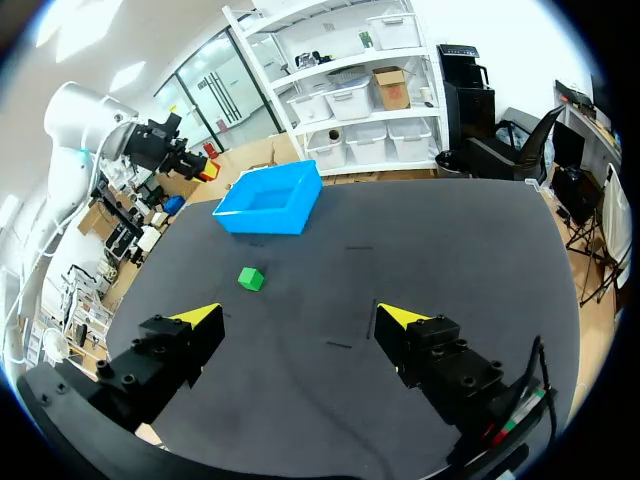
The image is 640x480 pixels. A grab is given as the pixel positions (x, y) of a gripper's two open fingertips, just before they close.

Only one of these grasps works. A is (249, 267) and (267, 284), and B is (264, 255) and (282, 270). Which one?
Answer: A

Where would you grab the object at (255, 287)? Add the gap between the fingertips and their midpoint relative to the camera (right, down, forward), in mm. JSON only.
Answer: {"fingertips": [[244, 296], [257, 266]], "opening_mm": 66, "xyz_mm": [-105, 87, 372]}

